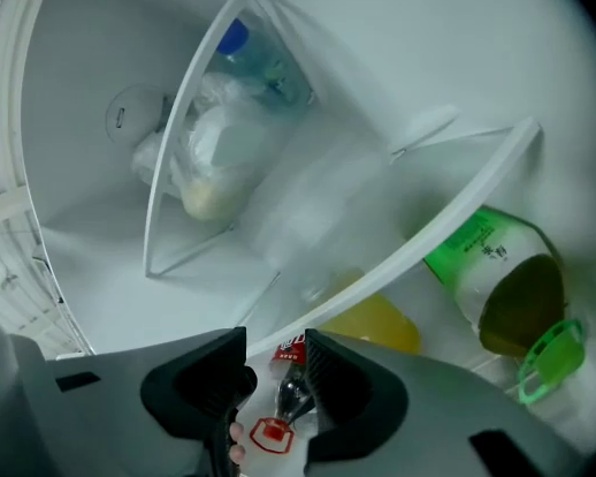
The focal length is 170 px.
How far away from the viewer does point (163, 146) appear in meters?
0.128

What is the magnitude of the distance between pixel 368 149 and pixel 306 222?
0.695ft

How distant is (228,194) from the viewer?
0.327 meters

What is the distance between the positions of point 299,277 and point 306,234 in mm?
122

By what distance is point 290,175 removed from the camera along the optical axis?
39.5cm

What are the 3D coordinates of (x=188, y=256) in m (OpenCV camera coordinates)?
(-0.236, 0.040, 0.329)

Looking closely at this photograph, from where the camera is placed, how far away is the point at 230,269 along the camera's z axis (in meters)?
0.390

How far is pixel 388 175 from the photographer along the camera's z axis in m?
0.327

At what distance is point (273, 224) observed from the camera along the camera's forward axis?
0.448m

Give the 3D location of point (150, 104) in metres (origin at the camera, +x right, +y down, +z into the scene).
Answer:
(-0.265, -0.256, 0.203)

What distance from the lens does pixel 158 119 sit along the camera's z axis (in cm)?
23.4

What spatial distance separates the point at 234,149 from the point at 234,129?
3.7 cm

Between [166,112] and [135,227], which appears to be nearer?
[166,112]

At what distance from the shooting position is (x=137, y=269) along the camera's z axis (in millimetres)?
237

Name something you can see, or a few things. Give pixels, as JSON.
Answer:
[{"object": "green bottle", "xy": [498, 278]}]

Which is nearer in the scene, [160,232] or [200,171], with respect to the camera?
[200,171]

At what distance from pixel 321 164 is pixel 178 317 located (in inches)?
16.27

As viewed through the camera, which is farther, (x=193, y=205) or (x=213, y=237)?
(x=213, y=237)
